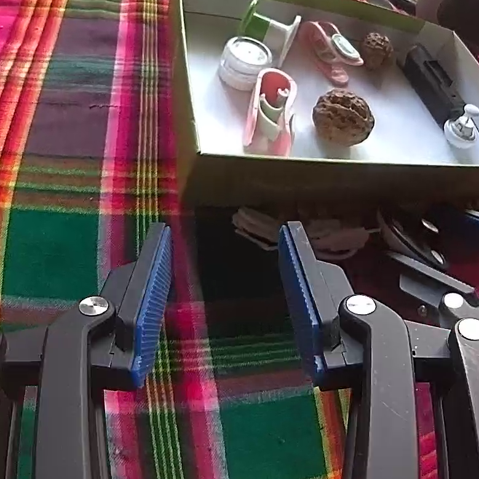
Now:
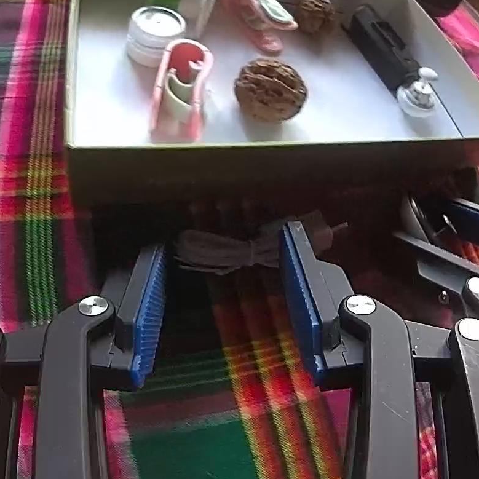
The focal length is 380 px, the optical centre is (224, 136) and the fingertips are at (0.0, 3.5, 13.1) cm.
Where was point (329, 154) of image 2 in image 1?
[390, 173]
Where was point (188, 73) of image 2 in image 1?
[276, 98]
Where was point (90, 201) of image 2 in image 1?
[196, 202]
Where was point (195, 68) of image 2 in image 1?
[282, 95]
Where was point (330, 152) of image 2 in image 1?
[390, 172]
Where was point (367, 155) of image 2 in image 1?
[419, 176]
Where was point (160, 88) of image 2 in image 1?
[256, 110]
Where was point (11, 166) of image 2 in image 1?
[120, 166]
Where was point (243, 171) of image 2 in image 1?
[327, 182]
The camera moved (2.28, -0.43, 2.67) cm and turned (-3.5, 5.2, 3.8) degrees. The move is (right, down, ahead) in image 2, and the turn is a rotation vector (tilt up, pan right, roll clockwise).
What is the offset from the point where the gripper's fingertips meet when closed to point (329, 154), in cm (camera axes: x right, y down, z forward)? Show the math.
Same point in image 1: (390, 173)
Lens distortion: too large to triangulate
Depth by eye ≈ 13.3 cm
Right of the camera = (x - centre x) × depth / focal length = (329 - 224) × 13.3 / 380 = 3.7 cm
Down from the camera = (y - centre y) × depth / focal length = (154 - 136) × 13.3 / 380 = 0.6 cm
Offset = (right, down, depth) - fingertips = (3.7, 0.6, 13.3) - (0.0, 3.5, 13.1) = (3.7, -2.9, 0.2) cm
Would closing now pinch that exact spot? no
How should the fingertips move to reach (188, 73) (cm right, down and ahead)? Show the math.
Same point in image 1: (276, 98)
Lens distortion: small
Without the rotation = (276, 98) rotated by (3.5, -5.2, -3.8) degrees = (238, 73)
Shift in x = 238 - 188 = 50 px
Pixels from centre = 238 - 224 = 14 px
Depth = (focal length × move right - pixels from centre × move ahead) / shift = (380 × 2.28 - 14 × 2.67) / 50 = (866.4 - 37.38) / 50 = 829.02 / 50 = 16.6 cm
Right of the camera = (x - centre x) × depth / focal length = (188 - 224) × 16.6 / 380 = -1.6 cm
Down from the camera = (y - centre y) × depth / focal length = (73 - 136) × 16.6 / 380 = -2.8 cm
Offset = (right, down, depth) - fingertips = (-1.6, -2.8, 16.6) - (0.0, 3.5, 13.1) = (-1.6, -6.3, 3.5) cm
Would closing now pinch that exact spot? no
